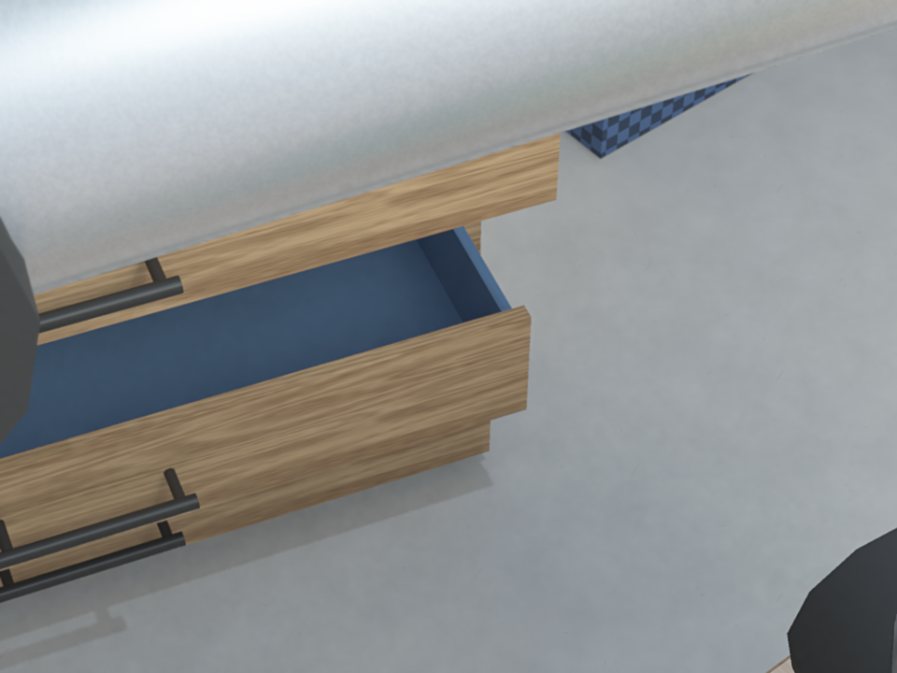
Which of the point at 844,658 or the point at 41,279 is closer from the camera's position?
the point at 41,279

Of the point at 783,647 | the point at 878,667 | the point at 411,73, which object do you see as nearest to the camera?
the point at 411,73

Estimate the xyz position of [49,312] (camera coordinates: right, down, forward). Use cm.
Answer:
(-22.3, -1.3, 120.8)

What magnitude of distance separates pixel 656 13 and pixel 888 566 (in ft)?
1.118

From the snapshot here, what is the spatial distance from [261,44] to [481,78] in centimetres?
3.9

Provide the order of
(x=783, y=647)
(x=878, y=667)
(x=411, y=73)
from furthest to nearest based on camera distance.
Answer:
(x=783, y=647), (x=878, y=667), (x=411, y=73)

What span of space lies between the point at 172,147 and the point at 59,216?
2.3 centimetres

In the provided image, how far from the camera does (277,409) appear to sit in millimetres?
1431

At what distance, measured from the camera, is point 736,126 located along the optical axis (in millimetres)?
1940

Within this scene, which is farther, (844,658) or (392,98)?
(844,658)

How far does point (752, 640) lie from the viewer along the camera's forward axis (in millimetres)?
1560

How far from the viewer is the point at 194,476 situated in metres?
1.446

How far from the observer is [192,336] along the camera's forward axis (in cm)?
158.0

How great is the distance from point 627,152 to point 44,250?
1.565 m

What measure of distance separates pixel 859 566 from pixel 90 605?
0.987m

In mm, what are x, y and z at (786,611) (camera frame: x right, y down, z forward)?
(247, 201, 1577)

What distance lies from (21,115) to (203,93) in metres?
0.030

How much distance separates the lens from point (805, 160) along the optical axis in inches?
75.19

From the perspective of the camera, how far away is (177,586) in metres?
1.589

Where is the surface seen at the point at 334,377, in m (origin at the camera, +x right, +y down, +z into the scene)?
(-0.076, 0.027, 1.430)

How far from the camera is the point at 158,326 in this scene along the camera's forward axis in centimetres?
158.7

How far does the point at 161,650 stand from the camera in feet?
5.087

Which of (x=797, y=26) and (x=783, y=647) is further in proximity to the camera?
(x=783, y=647)
